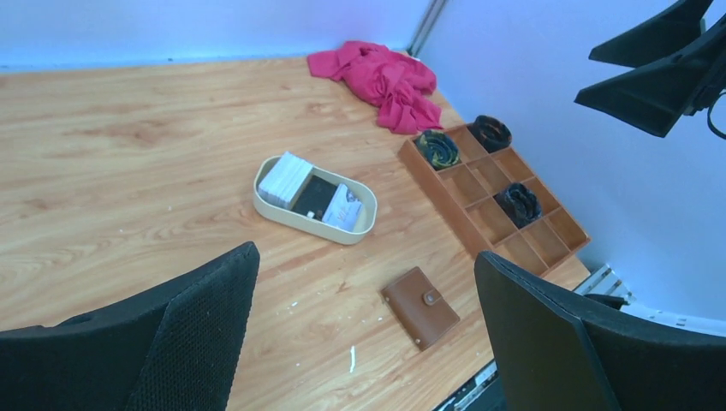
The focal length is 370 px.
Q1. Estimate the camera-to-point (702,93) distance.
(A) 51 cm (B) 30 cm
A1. B

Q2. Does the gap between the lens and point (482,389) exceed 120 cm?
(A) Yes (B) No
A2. B

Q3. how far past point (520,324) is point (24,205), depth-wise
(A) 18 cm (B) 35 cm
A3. B

